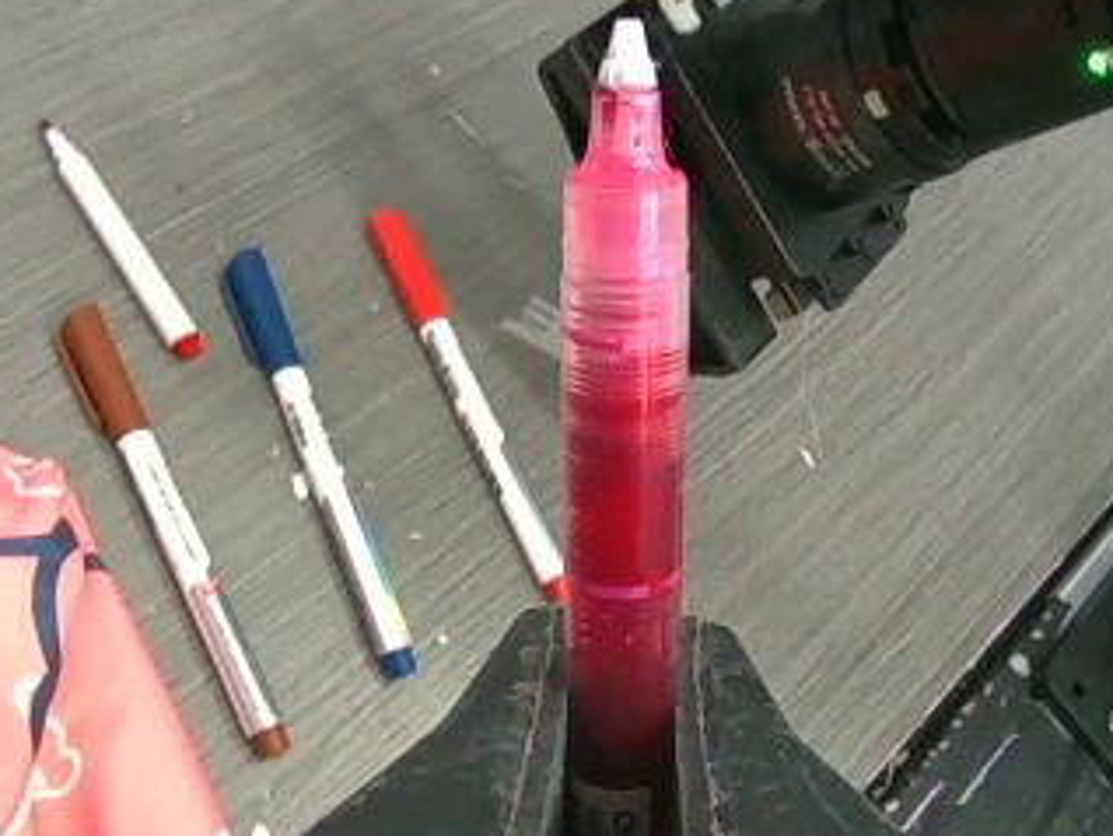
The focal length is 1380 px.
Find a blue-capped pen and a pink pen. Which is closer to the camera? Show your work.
Blue-capped pen: pixel (253, 299), depth: about 42.0 cm
Pink pen: pixel (624, 271), depth: about 10.0 cm
Comparison: 10.0 < 42.0
Closer: pink pen
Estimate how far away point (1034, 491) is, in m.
0.548
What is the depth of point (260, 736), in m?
0.375
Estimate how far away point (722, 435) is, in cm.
49.1
